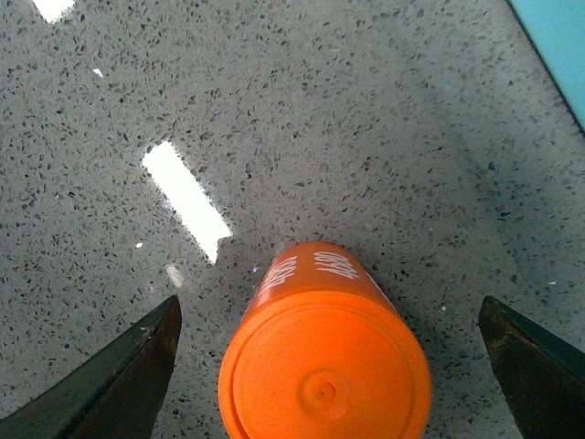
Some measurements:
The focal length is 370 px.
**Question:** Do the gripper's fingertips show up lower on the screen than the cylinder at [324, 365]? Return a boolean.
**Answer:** False

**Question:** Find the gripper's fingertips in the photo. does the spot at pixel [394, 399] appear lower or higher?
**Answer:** Lower

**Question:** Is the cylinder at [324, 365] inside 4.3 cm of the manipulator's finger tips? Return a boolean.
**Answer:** True

